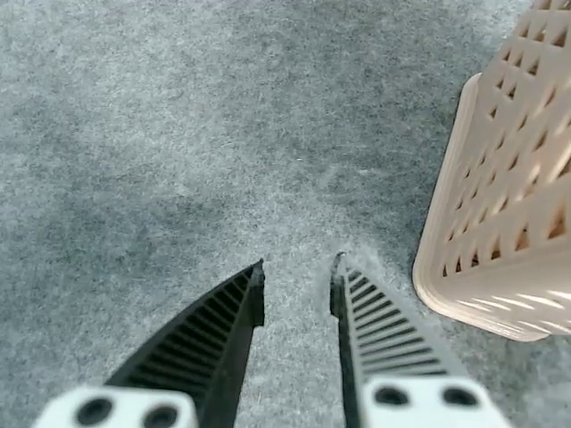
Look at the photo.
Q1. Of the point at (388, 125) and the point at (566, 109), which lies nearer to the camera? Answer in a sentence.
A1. The point at (566, 109) is the nearer one.

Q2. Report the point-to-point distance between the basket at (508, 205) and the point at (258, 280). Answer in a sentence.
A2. The distance is about 8.3 centimeters.

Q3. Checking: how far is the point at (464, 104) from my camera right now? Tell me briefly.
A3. Roughly 22.2 centimeters from the viewpoint.

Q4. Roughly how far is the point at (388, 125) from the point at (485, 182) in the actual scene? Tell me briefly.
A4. About 8.1 centimeters apart.

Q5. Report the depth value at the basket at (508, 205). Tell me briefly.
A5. About 12.8 centimeters.

